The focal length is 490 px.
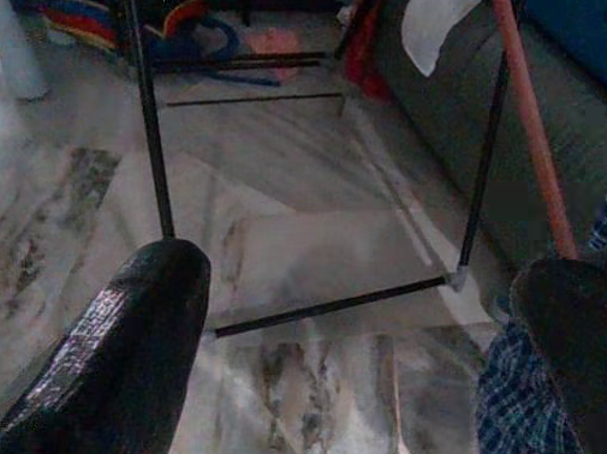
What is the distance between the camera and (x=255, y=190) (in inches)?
41.58

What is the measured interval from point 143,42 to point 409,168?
744 mm

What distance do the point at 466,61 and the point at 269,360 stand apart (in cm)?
65.2

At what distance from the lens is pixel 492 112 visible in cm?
78.5

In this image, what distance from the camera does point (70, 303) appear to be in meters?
0.850

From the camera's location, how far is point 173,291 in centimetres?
8.4

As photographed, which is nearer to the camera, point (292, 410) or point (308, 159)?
point (292, 410)

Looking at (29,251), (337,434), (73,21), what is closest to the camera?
(337,434)

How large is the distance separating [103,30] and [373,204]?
0.690 meters

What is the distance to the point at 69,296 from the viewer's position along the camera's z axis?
2.812 feet

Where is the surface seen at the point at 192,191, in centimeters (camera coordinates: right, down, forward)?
(-22.6, -7.2, 103.0)

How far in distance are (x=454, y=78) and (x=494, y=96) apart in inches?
7.05

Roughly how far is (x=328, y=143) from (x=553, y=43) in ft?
1.781

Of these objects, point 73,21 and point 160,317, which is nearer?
point 160,317

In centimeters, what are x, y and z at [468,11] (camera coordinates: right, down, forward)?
(30.9, -40.4, 90.2)

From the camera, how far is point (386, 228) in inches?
41.11

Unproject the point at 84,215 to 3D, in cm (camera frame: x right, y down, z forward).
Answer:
(-41.4, -2.1, 96.1)

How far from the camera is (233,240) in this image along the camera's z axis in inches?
38.13

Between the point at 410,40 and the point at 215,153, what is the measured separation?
48.0 centimetres

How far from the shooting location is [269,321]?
82.8 cm

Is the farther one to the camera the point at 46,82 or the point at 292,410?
the point at 46,82

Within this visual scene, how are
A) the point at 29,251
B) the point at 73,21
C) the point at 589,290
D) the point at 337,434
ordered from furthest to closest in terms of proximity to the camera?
the point at 73,21 > the point at 29,251 > the point at 337,434 > the point at 589,290

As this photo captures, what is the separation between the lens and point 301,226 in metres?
1.013
